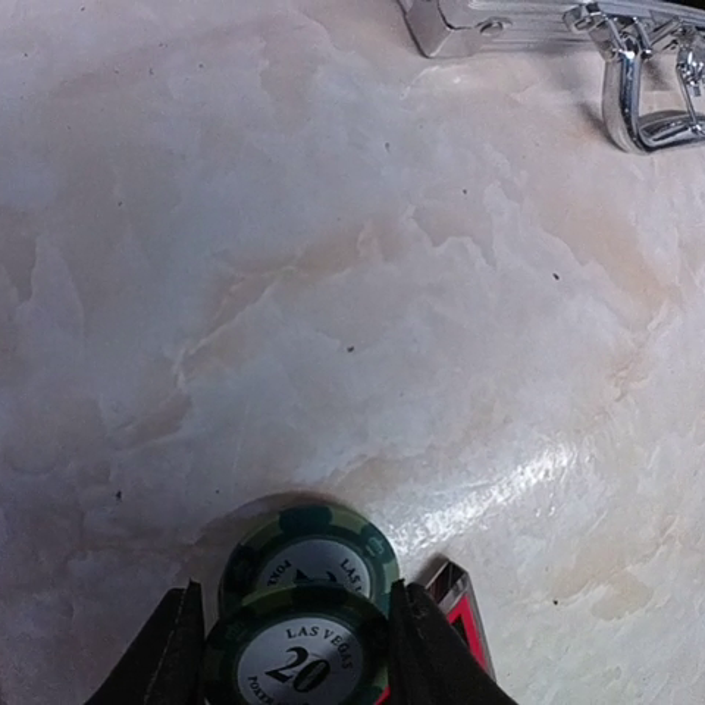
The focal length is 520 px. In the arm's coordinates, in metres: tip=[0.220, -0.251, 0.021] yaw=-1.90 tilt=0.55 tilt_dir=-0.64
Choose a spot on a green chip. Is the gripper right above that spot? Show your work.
Green chip: pixel (300, 645)
Going straight down, the gripper lands at: (293, 610)
Gap right in the picture ≈ -0.002 m
Gap up in the picture ≈ 0.003 m
Picture right, in the arm's axes = (cos(yaw), sin(yaw)) = (cos(-1.90), sin(-1.90)) = (-0.323, -0.946)
Picture up, in the arm's axes = (-sin(yaw), cos(yaw)) = (0.946, -0.323)
Move = gap right × picture right + gap up × picture up = -0.002 × (-0.323, -0.946) + 0.003 × (0.946, -0.323) = (0.003, 0.001) m
Target = tip + move = (0.220, -0.251) + (0.003, 0.001) = (0.223, -0.250) m
Distance to move = √(0.003² + 0.001²) = 0.003 m
Lined up (within 0.02 m)? 0.003 < 0.02, so yes
